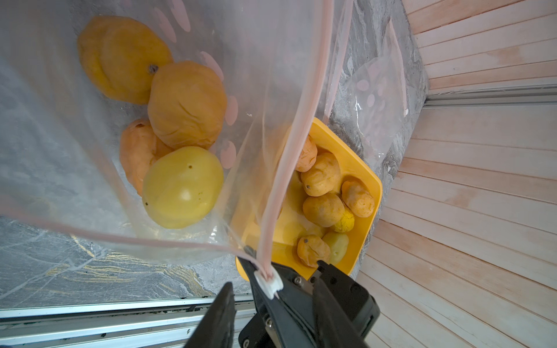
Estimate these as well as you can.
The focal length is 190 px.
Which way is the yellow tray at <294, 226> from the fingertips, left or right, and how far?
45 mm right

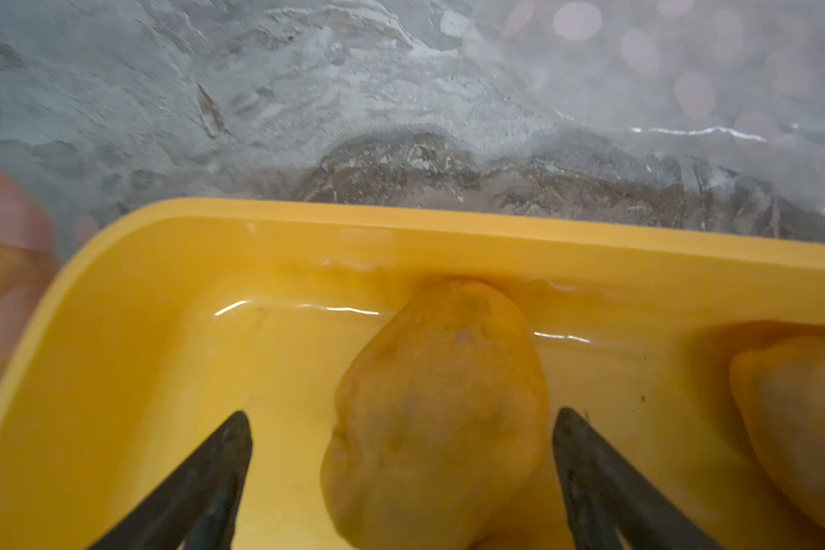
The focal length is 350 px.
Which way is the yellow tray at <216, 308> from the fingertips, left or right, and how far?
104 mm left

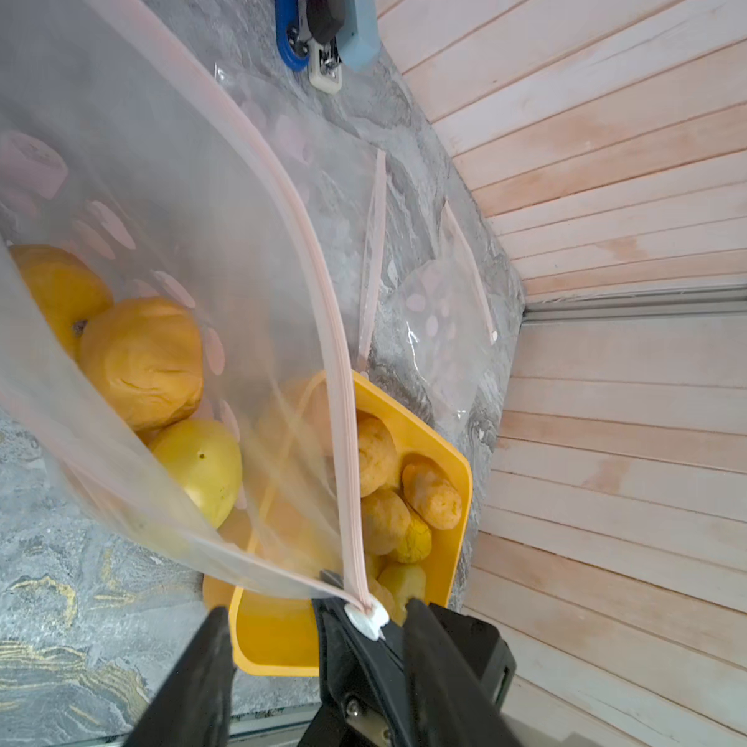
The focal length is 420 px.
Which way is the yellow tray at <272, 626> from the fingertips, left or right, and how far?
40 mm left

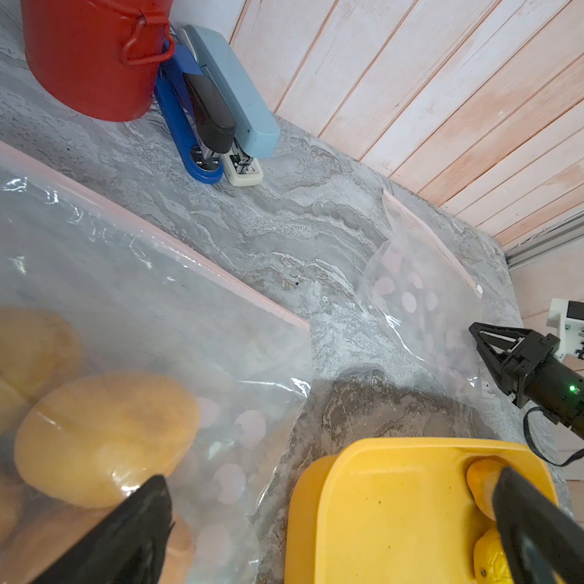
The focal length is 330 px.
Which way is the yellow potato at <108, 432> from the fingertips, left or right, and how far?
103 mm left

